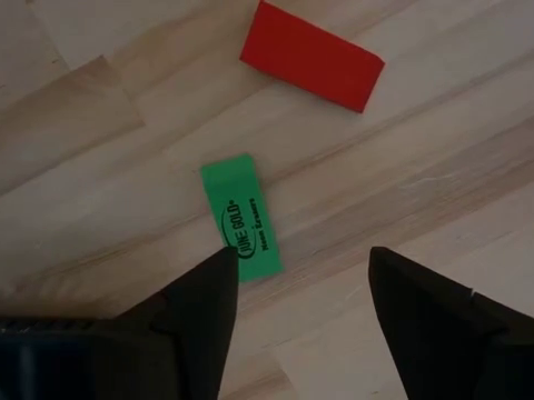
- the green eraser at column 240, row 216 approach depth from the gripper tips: 3.4 centimeters.
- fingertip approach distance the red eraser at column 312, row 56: 3.8 centimeters.
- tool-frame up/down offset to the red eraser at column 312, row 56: Up 6.1 centimeters.
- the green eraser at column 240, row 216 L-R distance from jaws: Left 2.4 centimeters.
